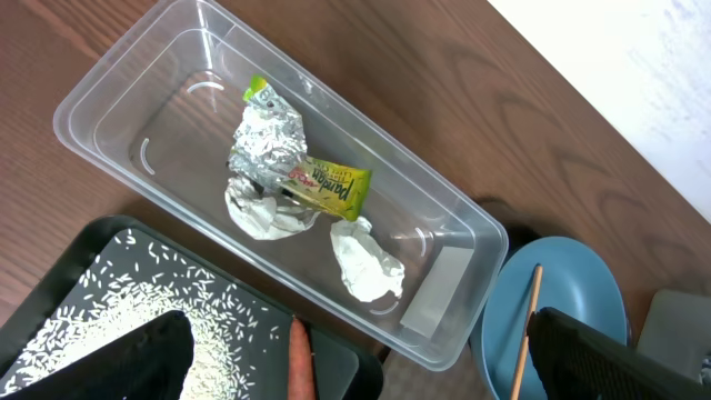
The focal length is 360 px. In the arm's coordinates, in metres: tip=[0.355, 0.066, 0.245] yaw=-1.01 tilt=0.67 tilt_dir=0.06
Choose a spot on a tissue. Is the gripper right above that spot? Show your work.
Tissue: at (367, 261)
Going straight down, the gripper lands at: (261, 270)
Offset right in the picture: about 0.092 m
Offset up in the picture: about 0.008 m
Picture right, in the arm's axes = (cos(yaw), sin(yaw)) = (cos(-1.01), sin(-1.01)) = (0.532, -0.847)
Picture up, in the arm's axes = (-sin(yaw), cos(yaw)) = (0.847, 0.532)
Move = offset right * picture right + offset up * picture up = 0.092 * (0.532, -0.847) + 0.008 * (0.847, 0.532) = (0.056, -0.074) m
New position = tip + move = (0.355, 0.066) + (0.056, -0.074) = (0.411, -0.008) m
Length of the move = sqrt(0.056^2 + (-0.074)^2) = 0.093 m
Lined up (within 0.02 m)? 0.093 >= 0.02, so no
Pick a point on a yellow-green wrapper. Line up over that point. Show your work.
Yellow-green wrapper: at (323, 186)
Going straight down, the gripper lands at: (261, 270)
Offset right in the picture: about 0.050 m
Offset up in the picture: about 0.074 m
Picture right, in the arm's axes = (cos(yaw), sin(yaw)) = (cos(-1.01), sin(-1.01)) = (0.532, -0.847)
Picture up, in the arm's axes = (-sin(yaw), cos(yaw)) = (0.847, 0.532)
Move = offset right * picture right + offset up * picture up = 0.050 * (0.532, -0.847) + 0.074 * (0.847, 0.532) = (0.089, -0.003) m
New position = tip + move = (0.355, 0.066) + (0.089, -0.003) = (0.444, 0.063) m
Length of the move = sqrt(0.089^2 + (-0.003)^2) = 0.089 m
Lined up already (within 0.02 m)? 0.089 >= 0.02, so no
